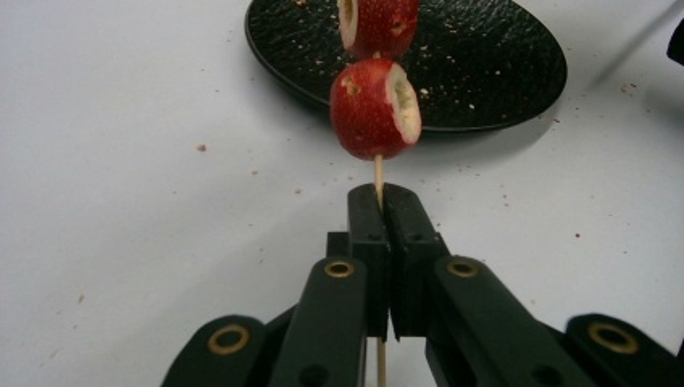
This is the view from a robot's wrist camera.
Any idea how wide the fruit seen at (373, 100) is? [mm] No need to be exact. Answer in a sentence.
It measures about 24 mm.

